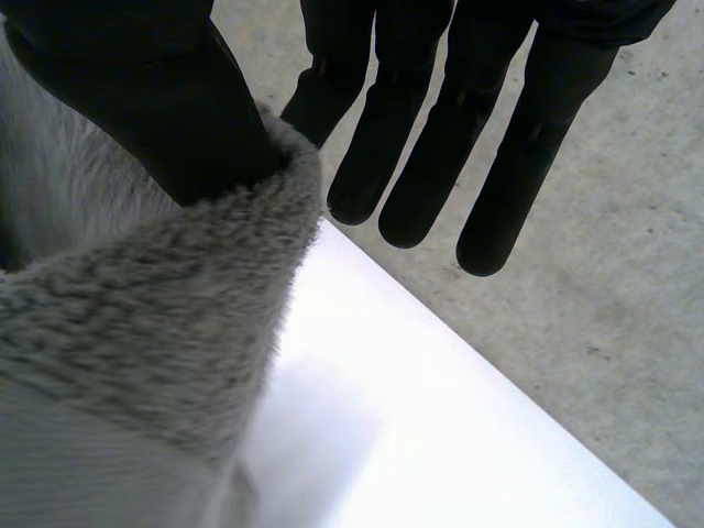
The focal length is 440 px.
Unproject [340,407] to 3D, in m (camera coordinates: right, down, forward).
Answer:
(-0.008, 0.146, 0.431)

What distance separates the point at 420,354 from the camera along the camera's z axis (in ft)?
1.797

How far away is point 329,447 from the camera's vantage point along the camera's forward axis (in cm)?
39.6

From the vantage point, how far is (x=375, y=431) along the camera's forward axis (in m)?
0.433

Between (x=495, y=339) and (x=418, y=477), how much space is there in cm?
25.9

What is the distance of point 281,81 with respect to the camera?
718 millimetres

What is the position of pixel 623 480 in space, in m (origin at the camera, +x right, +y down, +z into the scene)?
(0.361, 0.288, 0.563)

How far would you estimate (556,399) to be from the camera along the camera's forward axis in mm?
587

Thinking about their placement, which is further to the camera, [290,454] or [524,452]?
[524,452]

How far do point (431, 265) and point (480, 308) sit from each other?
0.092m

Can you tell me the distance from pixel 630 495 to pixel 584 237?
33.6 centimetres

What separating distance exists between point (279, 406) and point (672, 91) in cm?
55.1

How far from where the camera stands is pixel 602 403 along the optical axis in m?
0.563

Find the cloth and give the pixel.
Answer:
(133, 352)

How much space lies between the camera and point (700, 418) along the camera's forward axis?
51.7cm

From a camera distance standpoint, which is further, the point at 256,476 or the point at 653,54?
the point at 653,54

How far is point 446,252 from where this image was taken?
63.0cm
